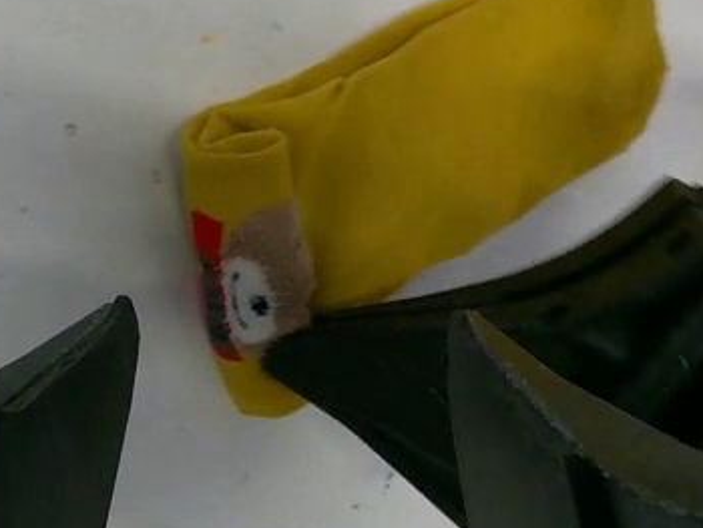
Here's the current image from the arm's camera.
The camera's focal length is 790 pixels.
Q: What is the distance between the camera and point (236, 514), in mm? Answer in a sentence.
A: Along the camera's viewing axis, point (236, 514) is 251 millimeters out.
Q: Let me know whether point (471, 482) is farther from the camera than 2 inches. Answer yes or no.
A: yes
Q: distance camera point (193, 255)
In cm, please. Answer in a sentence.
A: From the lens, point (193, 255) is about 21.9 centimeters away.
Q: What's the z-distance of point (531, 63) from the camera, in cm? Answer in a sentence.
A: Relative to the camera, point (531, 63) sits at a depth of 27.2 centimeters.
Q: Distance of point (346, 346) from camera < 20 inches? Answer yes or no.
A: yes
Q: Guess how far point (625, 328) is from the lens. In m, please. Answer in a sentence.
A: Point (625, 328) has a depth from the camera of 0.187 meters.
